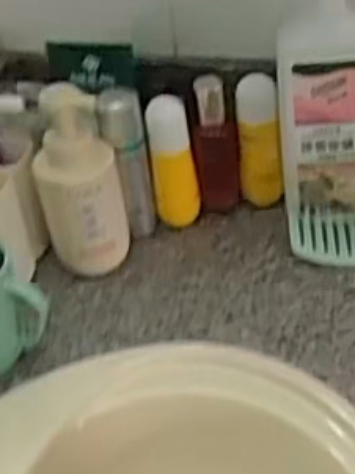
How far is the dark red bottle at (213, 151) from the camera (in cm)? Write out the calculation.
Edge pixels: (207, 73), (223, 211)
True size ≈ 14.5 cm
Apparent size = √((223 - 207)² + (211 - 73)²) = 139 px
Focal length ≈ 900 px
Distance = focal length × true size / apparent size = 900 × 14.5 / 139 = 93.9 cm
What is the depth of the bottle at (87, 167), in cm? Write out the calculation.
Edge pixels: (58, 82), (97, 276)
True size ≈ 19.1 cm
Apparent size = √((97 - 58)² + (276 - 82)²) = 198 px
Distance = focal length × true size / apparent size = 900 × 19.1 / 198 = 86.8 cm
